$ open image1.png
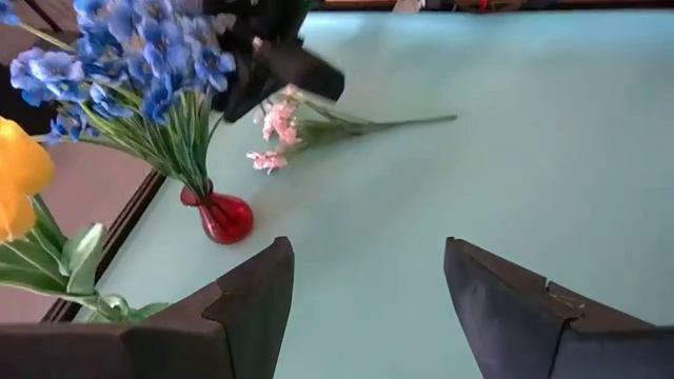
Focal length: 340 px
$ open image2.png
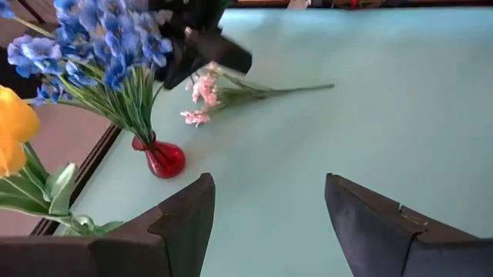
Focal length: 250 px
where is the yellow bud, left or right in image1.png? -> left
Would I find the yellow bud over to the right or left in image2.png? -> left
